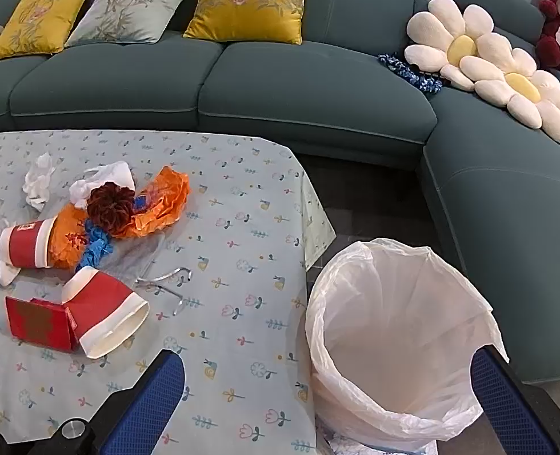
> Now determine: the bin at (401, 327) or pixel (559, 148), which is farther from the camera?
Pixel (559, 148) is further.
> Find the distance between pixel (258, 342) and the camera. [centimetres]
Roughly 36.5 cm from the viewpoint.
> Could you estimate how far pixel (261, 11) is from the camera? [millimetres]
Approximately 1083 mm.
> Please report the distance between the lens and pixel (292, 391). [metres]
About 0.329 m from the camera.
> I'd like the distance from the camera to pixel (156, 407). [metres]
The depth is 0.092 m.
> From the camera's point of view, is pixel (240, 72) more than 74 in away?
no
